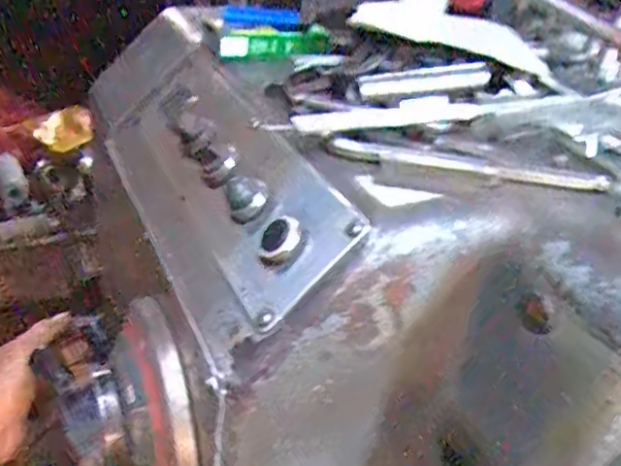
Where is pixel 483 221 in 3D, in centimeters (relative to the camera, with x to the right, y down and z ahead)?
(10.0, -0.6, 36.2)

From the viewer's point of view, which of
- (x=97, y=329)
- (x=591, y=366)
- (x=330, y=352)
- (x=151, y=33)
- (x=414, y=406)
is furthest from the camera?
(x=151, y=33)

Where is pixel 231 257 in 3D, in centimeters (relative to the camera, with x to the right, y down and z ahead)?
(-5.0, 1.6, 39.8)

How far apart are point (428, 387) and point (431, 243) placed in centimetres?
11.0

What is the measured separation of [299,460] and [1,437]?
24.2cm

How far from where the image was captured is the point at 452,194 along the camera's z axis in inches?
14.62

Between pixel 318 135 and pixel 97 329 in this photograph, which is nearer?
pixel 318 135

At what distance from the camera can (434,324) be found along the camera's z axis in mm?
380

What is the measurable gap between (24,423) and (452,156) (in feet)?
1.233

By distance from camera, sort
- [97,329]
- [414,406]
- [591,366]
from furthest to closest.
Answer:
[97,329] > [414,406] > [591,366]

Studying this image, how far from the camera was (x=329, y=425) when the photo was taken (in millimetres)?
390

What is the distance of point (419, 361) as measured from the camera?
391mm

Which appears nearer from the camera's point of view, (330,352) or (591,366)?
(591,366)

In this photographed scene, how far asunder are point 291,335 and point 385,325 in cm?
5.9

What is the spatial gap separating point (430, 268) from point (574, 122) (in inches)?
6.63

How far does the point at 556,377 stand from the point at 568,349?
0.018 metres

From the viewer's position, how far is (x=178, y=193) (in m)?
0.460

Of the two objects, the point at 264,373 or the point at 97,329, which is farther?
the point at 97,329

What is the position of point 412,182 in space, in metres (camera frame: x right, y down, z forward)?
(0.060, -0.030, 0.369)

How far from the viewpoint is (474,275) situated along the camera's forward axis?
1.220 ft

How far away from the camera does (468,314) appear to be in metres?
0.383

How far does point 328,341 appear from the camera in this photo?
349 millimetres

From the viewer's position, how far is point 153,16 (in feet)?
2.178
